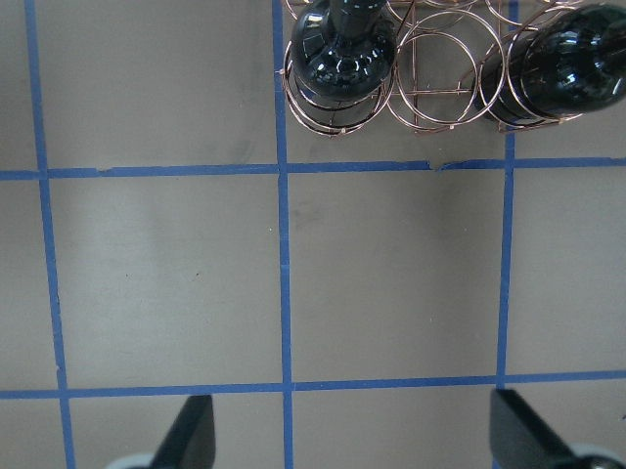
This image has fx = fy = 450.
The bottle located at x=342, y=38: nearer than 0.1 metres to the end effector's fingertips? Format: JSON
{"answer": false}
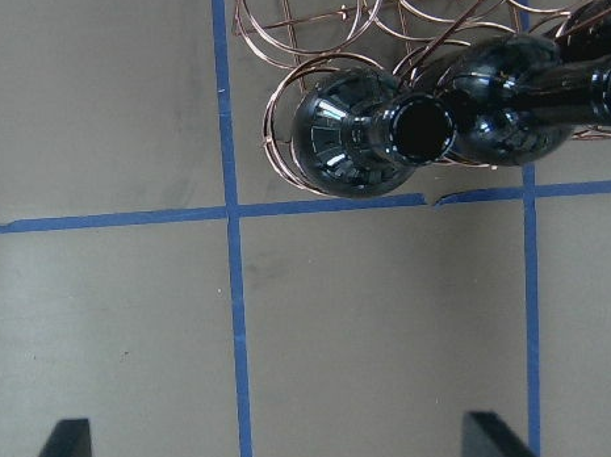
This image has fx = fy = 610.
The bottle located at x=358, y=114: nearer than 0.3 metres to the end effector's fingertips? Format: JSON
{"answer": true}
